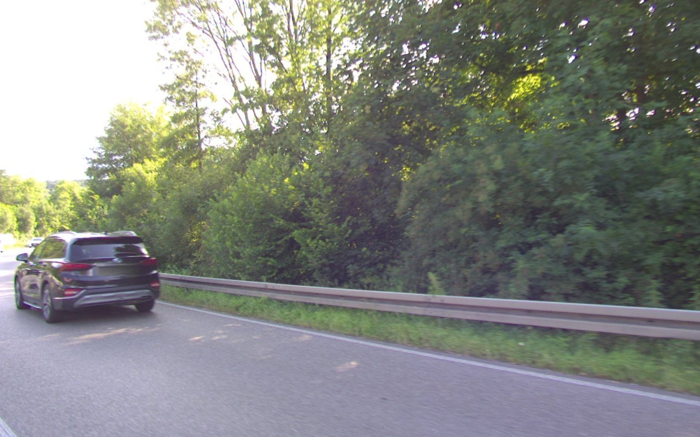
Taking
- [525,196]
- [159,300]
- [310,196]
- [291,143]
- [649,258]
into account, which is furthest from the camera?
[291,143]

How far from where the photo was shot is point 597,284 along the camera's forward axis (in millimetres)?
6772

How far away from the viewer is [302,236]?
1137 centimetres

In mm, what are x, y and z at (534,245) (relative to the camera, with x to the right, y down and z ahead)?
(3048, 432, 7595)

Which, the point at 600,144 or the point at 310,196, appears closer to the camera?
the point at 600,144

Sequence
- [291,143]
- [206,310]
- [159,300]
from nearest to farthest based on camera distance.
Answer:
[159,300] → [206,310] → [291,143]

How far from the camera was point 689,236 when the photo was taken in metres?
6.53

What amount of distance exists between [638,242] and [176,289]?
7.42 m

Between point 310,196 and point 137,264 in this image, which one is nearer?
point 137,264

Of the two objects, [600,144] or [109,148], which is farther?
[109,148]

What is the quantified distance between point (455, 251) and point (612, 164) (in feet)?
9.73

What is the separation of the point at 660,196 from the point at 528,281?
218 cm

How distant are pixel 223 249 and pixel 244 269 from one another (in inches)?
55.7

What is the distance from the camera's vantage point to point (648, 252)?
652 centimetres

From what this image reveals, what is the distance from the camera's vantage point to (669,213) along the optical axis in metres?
6.80

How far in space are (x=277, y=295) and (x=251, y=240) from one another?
10.2 ft

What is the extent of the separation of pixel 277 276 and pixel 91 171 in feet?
108

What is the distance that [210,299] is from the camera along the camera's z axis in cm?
1063

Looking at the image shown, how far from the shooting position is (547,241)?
706 cm

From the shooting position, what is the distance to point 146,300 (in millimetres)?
7556

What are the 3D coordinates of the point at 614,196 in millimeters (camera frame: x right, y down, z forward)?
(4738, -392, 8210)

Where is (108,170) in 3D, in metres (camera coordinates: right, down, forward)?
(-19.79, -3.80, 39.00)

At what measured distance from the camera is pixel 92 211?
3042 cm
